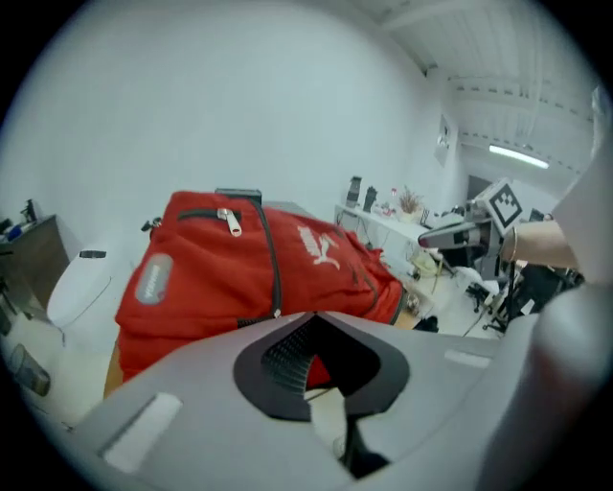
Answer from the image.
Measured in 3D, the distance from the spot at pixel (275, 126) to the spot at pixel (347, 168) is 0.630 metres.
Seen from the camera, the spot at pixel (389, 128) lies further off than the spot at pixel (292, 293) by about 0.886 metres.
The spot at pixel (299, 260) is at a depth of 0.192 metres.
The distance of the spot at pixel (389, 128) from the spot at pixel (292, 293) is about 1.659 metres.
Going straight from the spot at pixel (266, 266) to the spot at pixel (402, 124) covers 1.884 metres.
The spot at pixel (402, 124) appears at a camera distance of 1.079 metres.
